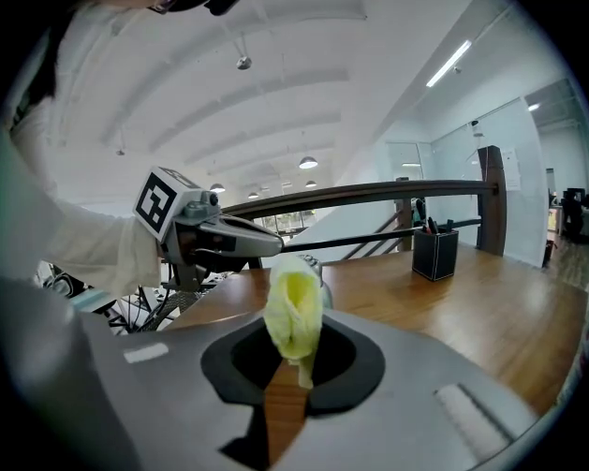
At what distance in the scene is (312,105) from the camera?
2.959 metres

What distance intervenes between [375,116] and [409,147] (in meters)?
1.963

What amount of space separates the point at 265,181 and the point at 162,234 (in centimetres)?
760.2

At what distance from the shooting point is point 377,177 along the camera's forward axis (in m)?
2.916

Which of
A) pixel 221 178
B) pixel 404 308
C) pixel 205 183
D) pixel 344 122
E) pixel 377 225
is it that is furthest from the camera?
pixel 221 178

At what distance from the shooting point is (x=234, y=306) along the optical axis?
33.2 centimetres

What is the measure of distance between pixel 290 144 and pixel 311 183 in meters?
2.201

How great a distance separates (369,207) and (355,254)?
2.759 feet

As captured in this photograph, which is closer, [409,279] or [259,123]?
[409,279]

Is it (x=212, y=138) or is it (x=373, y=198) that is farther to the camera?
(x=212, y=138)

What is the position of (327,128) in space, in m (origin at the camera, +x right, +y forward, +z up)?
(1.088, 4.038, 3.563)

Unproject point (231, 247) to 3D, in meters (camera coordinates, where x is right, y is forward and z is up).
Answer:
(-0.075, 0.162, -0.014)

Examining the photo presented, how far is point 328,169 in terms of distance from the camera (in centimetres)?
665.6

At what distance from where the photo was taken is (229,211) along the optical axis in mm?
674

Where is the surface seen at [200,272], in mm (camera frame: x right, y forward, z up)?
(-130, 174, -50)

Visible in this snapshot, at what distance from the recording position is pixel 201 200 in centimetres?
17.9

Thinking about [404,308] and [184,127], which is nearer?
[404,308]

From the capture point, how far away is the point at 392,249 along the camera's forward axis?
214.3 cm

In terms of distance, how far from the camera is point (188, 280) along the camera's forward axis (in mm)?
171

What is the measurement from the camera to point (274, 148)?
4954mm

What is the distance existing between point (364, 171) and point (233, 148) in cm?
444.4

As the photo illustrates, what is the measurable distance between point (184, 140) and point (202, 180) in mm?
2597

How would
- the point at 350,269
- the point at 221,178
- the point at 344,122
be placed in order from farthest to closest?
1. the point at 221,178
2. the point at 344,122
3. the point at 350,269
